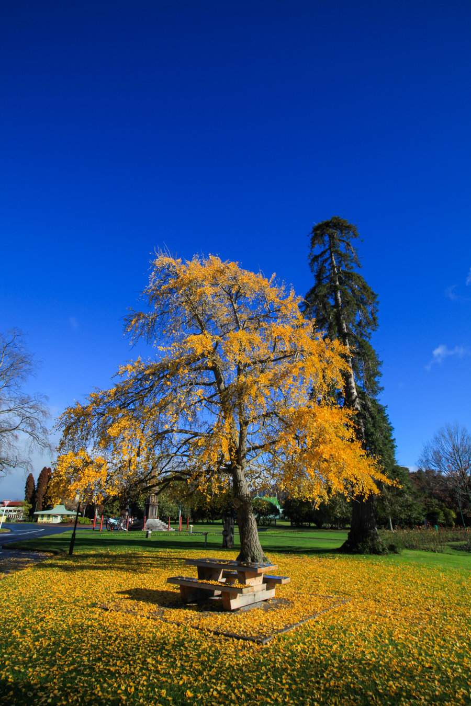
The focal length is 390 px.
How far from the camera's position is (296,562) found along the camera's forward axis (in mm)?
15812

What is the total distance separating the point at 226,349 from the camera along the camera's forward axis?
38.8ft

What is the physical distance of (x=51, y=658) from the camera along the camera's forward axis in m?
5.39

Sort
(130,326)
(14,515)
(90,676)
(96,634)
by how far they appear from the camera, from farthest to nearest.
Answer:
(14,515) > (130,326) > (96,634) > (90,676)

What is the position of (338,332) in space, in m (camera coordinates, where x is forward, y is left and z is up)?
(22.67, -6.07, 1.18)

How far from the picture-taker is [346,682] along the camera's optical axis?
4.75 metres

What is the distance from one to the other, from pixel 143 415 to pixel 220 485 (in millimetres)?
4230

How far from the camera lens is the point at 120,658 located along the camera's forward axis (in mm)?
5348

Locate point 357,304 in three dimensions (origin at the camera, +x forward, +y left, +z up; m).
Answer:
(22.69, -7.18, 2.87)

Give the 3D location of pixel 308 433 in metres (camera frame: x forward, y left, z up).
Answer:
(10.84, -2.05, -2.27)

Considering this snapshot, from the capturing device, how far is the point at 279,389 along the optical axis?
1205cm

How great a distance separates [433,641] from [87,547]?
19.1 metres

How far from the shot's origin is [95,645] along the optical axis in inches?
230

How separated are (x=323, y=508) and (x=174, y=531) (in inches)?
704

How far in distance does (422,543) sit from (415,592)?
606 inches

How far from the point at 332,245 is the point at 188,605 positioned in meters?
21.0

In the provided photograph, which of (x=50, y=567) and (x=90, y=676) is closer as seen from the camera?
(x=90, y=676)

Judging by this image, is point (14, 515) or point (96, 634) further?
point (14, 515)

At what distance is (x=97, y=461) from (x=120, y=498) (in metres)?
3.17

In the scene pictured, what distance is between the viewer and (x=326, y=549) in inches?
821

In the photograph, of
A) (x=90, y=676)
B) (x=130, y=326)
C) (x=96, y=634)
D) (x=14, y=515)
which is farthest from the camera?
(x=14, y=515)

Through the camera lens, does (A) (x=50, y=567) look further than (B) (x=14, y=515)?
No

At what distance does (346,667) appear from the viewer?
5.16 m
